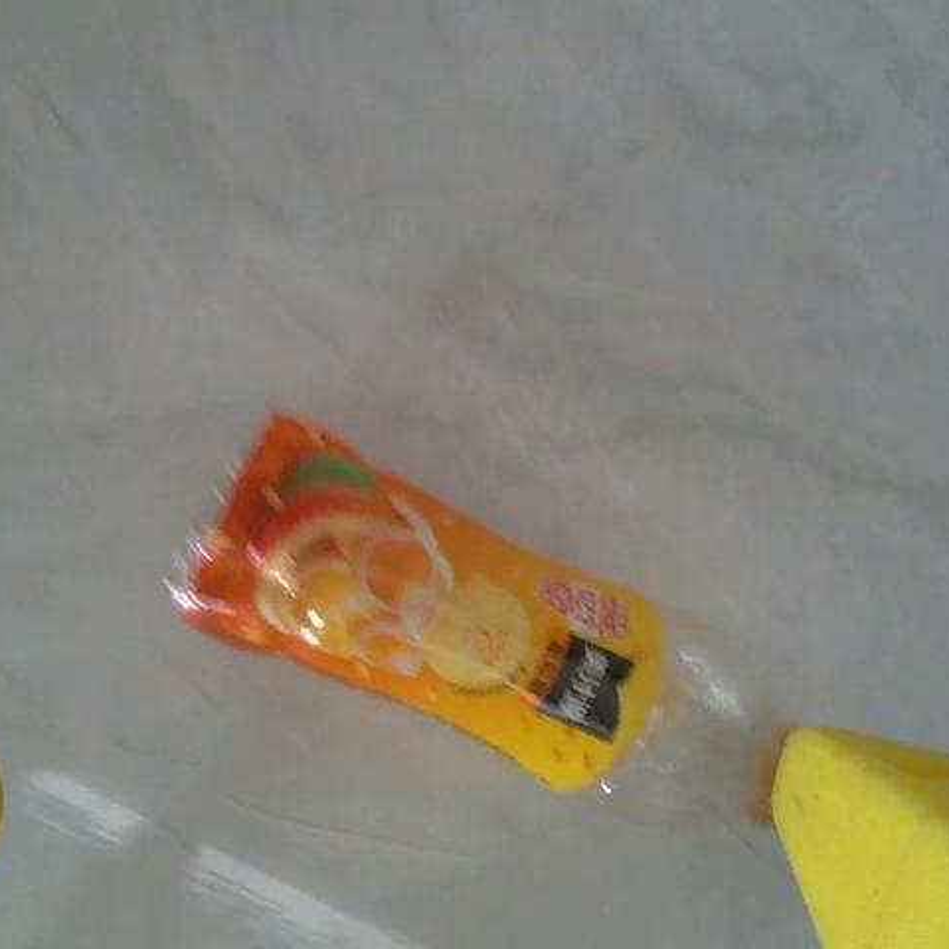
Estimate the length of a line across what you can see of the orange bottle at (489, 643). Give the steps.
True size ≈ 5.1 cm
Opposite edges: (450, 722), (534, 554)
Apparent size = √((534 - 450)² + (722 - 554)²) = 188 px
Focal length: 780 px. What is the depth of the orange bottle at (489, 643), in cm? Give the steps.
Distance from the camera = focal length · true size / apparent size = 780 · 5.1 / 188 = 21.2 cm
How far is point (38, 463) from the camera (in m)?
0.251
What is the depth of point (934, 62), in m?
0.284
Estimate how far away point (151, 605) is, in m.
0.253
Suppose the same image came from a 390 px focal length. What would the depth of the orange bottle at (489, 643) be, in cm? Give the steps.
Distance from the camera = focal length · true size / apparent size = 390 · 5.1 / 188 = 10.6 cm
